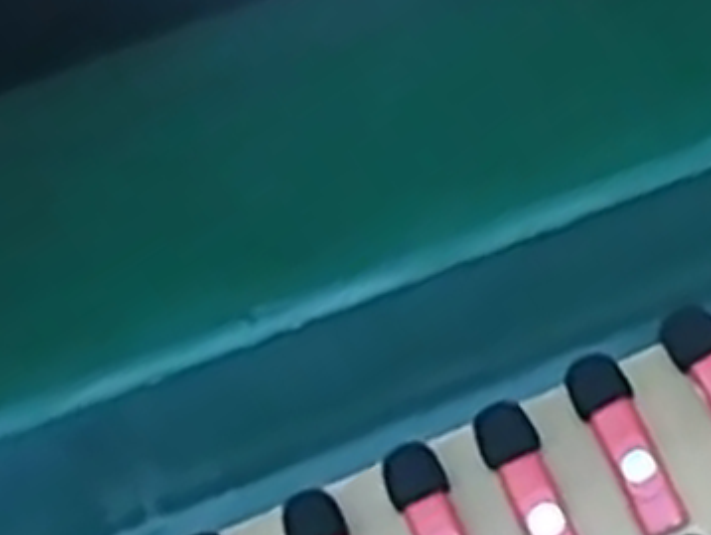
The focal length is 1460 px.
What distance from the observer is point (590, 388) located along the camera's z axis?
0.485m

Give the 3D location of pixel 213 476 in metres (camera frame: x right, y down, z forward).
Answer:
(-0.049, 0.072, 0.510)

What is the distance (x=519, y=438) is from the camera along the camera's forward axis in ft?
1.579

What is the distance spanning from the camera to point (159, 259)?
0.572 m

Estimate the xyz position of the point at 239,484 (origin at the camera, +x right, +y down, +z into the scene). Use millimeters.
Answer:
(-40, 75, 507)

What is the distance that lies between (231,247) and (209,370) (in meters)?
0.057

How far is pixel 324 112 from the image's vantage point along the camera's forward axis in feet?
1.967

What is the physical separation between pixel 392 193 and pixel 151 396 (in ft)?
0.403

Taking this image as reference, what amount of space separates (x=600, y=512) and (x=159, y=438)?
0.157m

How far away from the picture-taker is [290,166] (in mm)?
588

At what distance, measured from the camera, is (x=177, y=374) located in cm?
53.1

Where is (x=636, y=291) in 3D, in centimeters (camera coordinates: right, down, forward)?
(10.5, 0.9, 54.0)

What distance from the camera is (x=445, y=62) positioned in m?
0.598

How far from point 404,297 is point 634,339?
0.305ft

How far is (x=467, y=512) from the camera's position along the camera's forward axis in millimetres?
473

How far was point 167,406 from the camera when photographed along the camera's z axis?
52.5cm

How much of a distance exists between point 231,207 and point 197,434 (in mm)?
103
